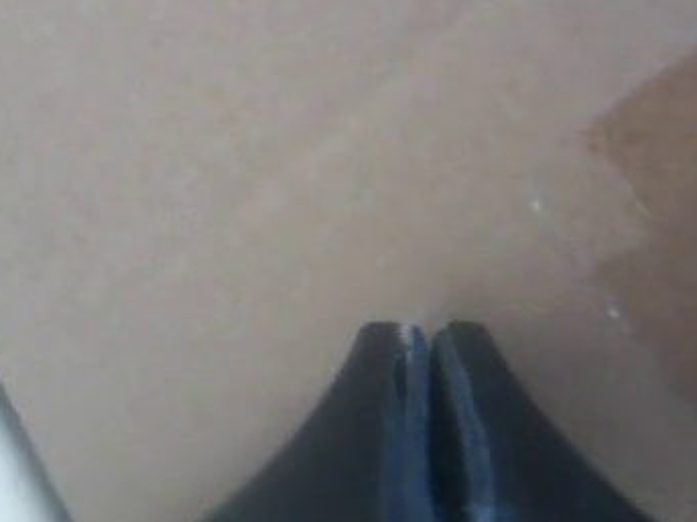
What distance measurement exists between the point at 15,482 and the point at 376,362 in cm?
10.5

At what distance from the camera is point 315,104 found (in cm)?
15.2

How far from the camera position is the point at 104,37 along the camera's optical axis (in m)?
0.168

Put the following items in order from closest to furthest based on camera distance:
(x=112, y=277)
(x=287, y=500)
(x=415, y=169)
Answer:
(x=287, y=500)
(x=415, y=169)
(x=112, y=277)

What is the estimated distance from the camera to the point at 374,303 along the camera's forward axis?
0.152 metres

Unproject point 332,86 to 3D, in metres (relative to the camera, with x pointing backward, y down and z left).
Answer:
(-0.150, -0.026, 0.003)

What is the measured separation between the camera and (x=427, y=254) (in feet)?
0.482

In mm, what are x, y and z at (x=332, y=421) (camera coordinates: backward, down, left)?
(-92, 14, 1)

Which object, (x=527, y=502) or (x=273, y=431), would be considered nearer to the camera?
(x=527, y=502)

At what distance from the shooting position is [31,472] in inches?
7.40

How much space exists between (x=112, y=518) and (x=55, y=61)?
79mm

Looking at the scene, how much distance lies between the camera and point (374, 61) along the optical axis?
0.146 meters

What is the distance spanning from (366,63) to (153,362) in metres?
0.063

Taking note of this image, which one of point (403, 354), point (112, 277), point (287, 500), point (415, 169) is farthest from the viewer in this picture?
point (112, 277)

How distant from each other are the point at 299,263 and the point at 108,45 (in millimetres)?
49

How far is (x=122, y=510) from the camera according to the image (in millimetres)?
180

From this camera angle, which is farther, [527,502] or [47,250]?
[47,250]

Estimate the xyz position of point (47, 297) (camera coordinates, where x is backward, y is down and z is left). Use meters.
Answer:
(-0.181, 0.006, 0.052)

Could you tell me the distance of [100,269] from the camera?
175mm

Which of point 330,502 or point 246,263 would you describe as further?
point 246,263

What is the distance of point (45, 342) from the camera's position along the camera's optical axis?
183mm

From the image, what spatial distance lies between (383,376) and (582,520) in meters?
0.029

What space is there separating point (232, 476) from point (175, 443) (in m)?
0.012
